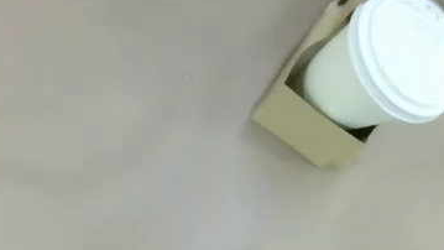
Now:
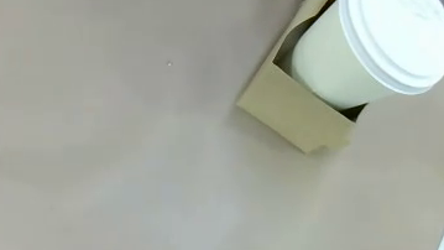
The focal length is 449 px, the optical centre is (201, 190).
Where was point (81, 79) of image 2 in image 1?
[98, 92]
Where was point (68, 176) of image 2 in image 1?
[86, 187]
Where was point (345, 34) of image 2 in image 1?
[353, 61]
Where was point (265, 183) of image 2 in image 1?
[277, 196]
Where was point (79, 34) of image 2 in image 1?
[97, 46]
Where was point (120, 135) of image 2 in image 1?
[137, 148]
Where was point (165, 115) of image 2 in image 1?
[180, 128]
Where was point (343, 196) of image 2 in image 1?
[354, 208]
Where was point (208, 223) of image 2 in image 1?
[220, 234]
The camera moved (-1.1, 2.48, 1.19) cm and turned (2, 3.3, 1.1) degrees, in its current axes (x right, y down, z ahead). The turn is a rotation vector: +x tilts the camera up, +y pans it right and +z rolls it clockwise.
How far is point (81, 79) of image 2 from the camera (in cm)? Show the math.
In image 1: (98, 92)
Lens distortion: too large to triangulate
Estimated depth ≈ 38.4 cm
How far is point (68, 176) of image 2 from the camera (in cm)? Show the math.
In image 1: (86, 187)
Lens distortion: small
Without the rotation = (86, 187) rotated by (-2, -3.3, -1.1) degrees = (58, 205)
Disparity in y = 205 − 176 = 29 px
Pixels from centre = 205 − 190 = 15 px
Depth = (focal length × move down − pixels from centre × move ahead) ÷ disparity = (449 × 2.48 − 15 × 1.19) ÷ 29 = (1113.52 − 17.85) ÷ 29 = 1095.67 ÷ 29 = 37.8 cm
